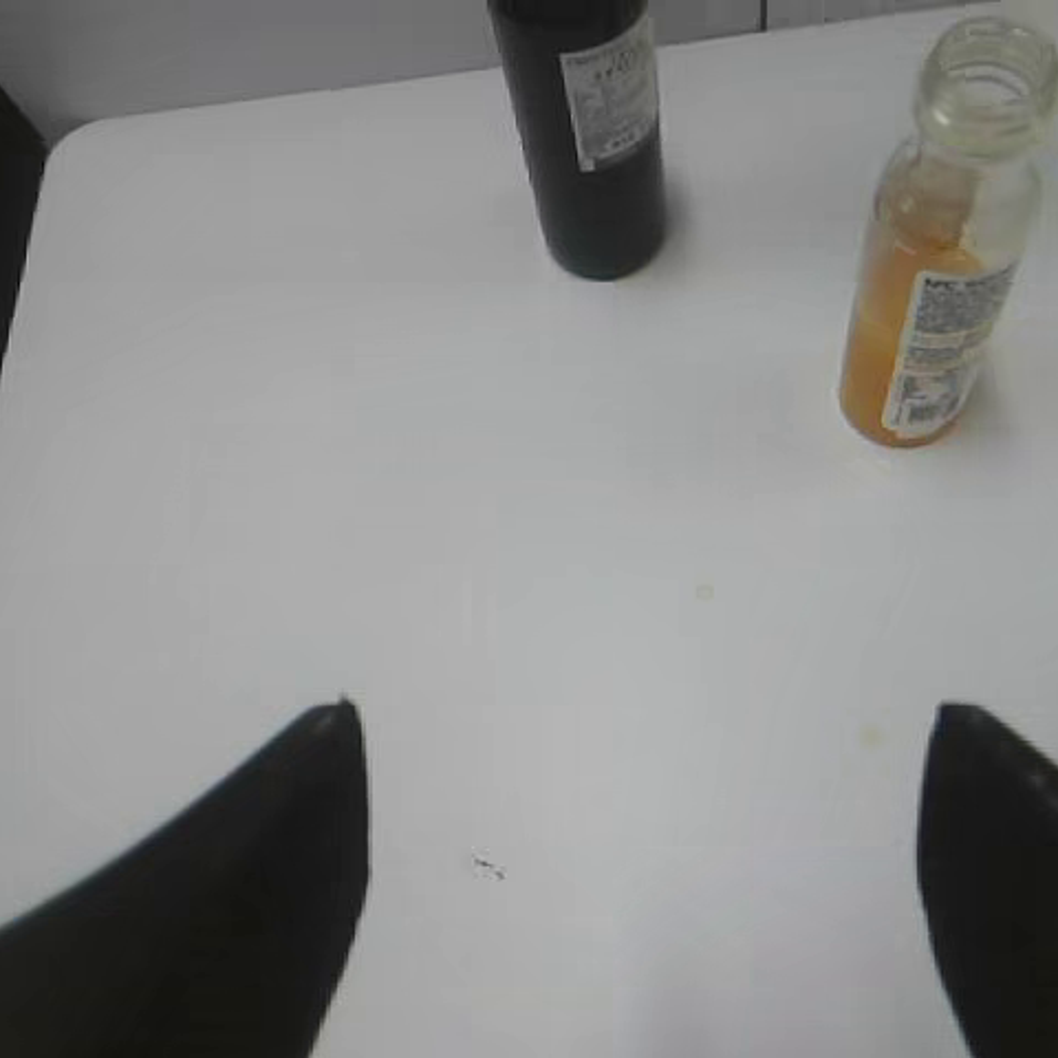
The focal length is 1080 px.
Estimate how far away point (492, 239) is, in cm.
52.0
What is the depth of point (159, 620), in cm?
44.2
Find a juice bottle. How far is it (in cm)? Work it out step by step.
Pixel: (957, 192)
Edges: (874, 207), (1020, 257)
Size in the image = sqrt((1020 - 874)^2 + (257 - 207)^2) = 154 px
Actual size ≈ 4.7 cm
Distance from the camera = focal length * actual size / size in the image = 1080 * 4.7 / 154 = 33.0 cm
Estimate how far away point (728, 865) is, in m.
0.382
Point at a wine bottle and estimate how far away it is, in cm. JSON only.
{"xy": [580, 56], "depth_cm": 38.6}
